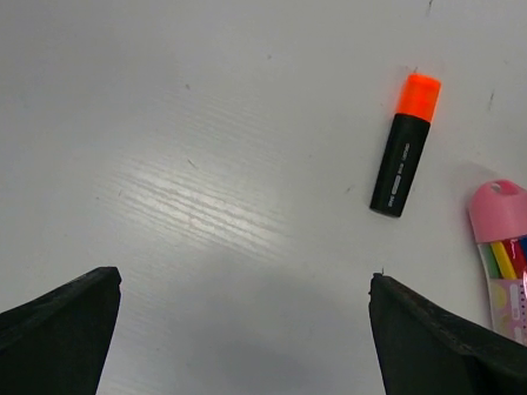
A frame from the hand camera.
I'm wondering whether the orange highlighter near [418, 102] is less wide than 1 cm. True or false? false
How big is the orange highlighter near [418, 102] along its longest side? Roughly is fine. roughly 10 cm
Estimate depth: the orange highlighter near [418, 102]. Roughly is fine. roughly 33 cm
